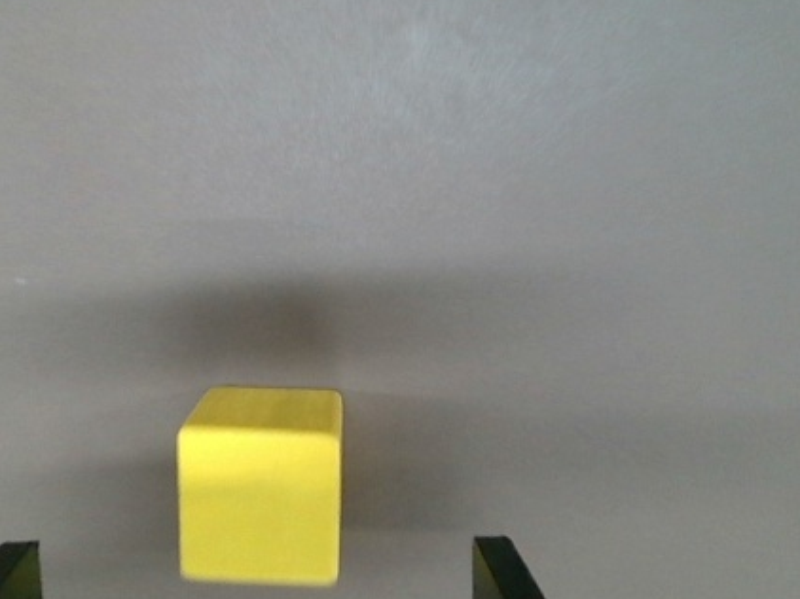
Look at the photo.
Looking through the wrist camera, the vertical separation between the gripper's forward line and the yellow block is 4 millimeters up.
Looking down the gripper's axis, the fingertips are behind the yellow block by 59 millimeters.
